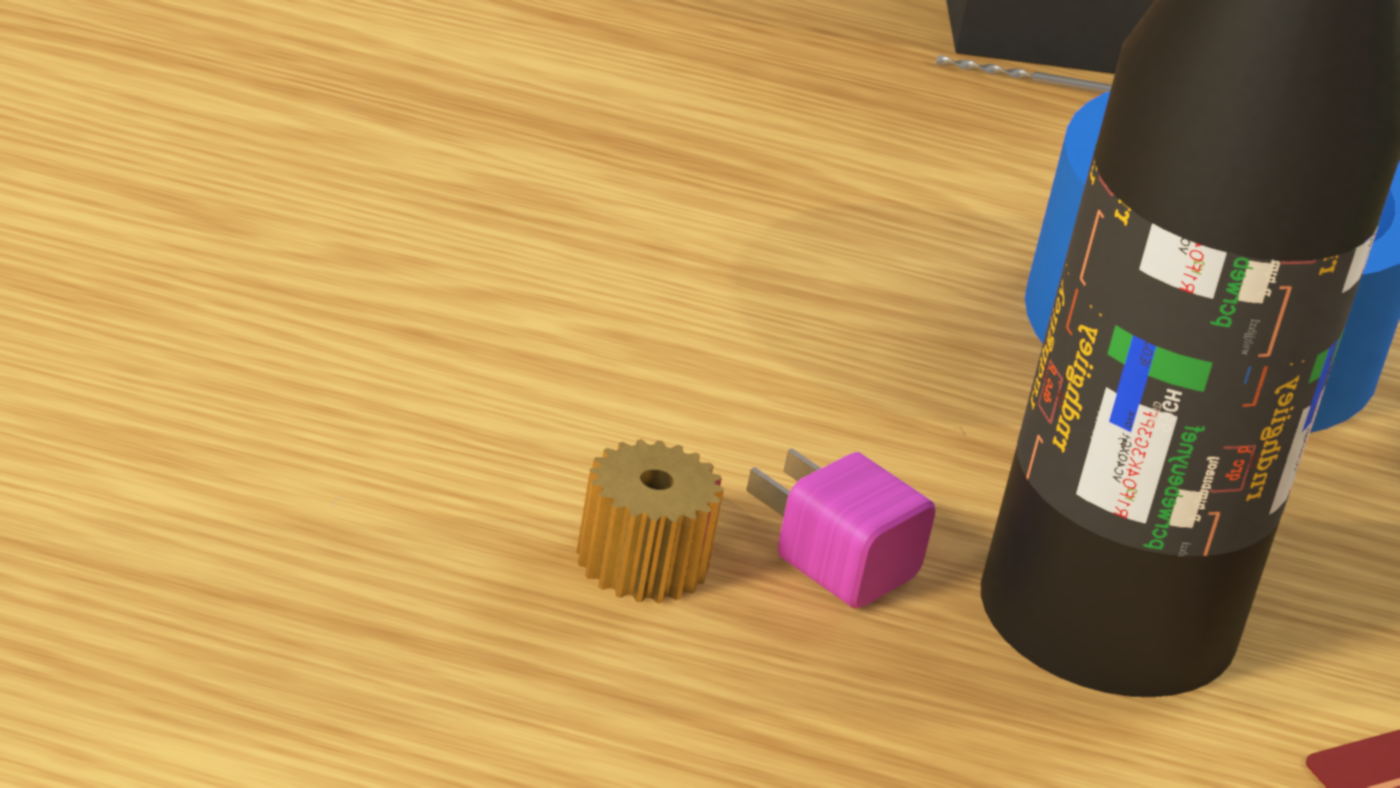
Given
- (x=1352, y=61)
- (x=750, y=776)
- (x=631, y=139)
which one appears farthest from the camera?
(x=631, y=139)

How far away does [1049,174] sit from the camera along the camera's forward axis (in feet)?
2.78

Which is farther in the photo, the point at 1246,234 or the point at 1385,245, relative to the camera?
the point at 1385,245

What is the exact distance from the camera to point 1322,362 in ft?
2.05

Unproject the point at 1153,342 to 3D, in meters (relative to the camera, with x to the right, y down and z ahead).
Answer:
(0.092, -0.010, 0.614)

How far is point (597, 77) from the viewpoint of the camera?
85.4cm

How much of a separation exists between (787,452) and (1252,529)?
0.11 m

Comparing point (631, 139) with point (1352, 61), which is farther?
point (631, 139)

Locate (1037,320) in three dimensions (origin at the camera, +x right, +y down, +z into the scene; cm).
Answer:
(8.7, -1.9, 77.7)

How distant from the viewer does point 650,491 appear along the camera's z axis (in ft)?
2.16

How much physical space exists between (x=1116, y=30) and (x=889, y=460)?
22.7 centimetres

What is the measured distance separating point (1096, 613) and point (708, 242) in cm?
18.4

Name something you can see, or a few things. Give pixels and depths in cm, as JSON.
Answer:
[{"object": "gear", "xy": [649, 520], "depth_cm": 65.1}]

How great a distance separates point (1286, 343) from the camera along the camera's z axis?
61.2 cm

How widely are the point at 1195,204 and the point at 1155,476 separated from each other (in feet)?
0.21

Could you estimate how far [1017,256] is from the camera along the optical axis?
31.85 inches

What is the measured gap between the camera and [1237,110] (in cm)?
58.4

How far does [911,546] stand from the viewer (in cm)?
67.5
